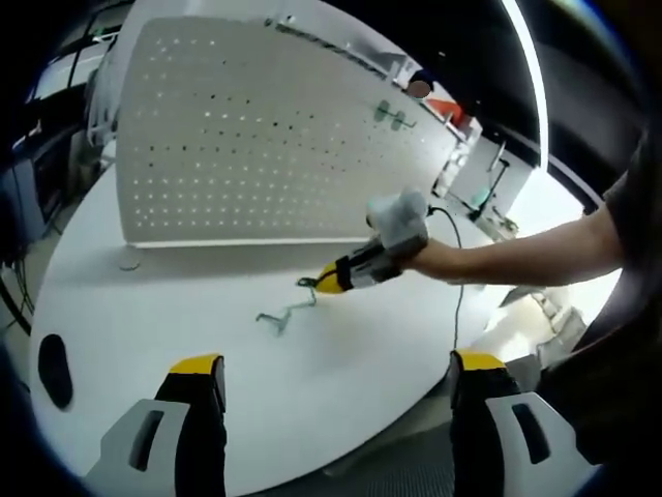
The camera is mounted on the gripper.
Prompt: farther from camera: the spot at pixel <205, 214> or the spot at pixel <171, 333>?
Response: The spot at pixel <205, 214>.

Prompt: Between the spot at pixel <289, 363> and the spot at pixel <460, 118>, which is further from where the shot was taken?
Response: The spot at pixel <460, 118>.

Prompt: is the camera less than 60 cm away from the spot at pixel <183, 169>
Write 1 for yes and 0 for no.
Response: 1

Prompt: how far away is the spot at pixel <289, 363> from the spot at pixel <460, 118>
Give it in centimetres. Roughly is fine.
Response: 525 cm.

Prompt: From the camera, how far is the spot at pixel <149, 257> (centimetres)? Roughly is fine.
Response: 28 cm.

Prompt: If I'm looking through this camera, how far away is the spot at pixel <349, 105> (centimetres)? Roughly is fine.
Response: 31 cm.

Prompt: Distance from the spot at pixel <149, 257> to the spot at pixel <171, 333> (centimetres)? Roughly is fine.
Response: 15 cm.

